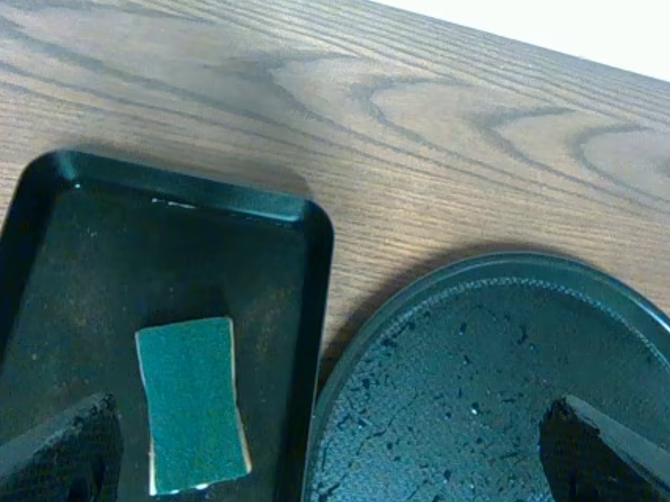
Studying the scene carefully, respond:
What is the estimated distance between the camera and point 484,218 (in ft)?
1.370

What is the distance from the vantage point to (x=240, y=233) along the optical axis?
0.353m

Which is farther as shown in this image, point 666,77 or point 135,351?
point 666,77

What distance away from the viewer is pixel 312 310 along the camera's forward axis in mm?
339

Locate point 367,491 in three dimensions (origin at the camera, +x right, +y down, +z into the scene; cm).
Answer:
(2.0, 15.3, 32.5)

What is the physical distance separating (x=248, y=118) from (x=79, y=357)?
0.671 ft

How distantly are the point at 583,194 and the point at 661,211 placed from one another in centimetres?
8.6

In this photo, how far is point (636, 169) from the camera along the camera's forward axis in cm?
48.0

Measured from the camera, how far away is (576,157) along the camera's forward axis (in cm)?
46.4

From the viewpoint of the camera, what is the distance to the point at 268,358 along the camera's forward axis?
0.334 metres

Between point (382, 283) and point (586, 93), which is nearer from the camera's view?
point (382, 283)

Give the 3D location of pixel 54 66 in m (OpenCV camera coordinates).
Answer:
(-0.201, -0.132, 0.357)

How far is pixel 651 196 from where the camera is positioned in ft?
1.558

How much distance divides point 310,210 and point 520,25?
29.6cm

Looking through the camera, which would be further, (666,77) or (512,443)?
(666,77)

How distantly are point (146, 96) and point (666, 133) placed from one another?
490 millimetres

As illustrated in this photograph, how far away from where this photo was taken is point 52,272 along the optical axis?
0.314 m

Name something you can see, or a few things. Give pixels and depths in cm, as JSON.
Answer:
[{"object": "sponge", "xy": [191, 402], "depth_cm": 28.7}]
